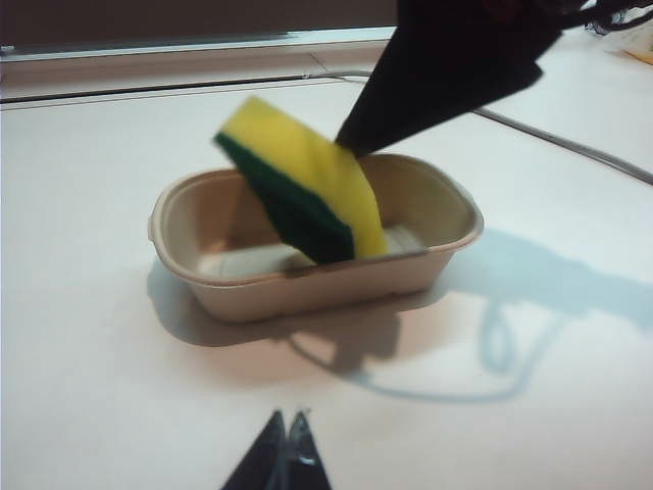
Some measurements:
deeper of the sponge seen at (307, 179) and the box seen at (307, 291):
the box
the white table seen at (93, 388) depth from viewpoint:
23 cm
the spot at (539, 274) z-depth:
31 cm
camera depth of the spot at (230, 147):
21 cm
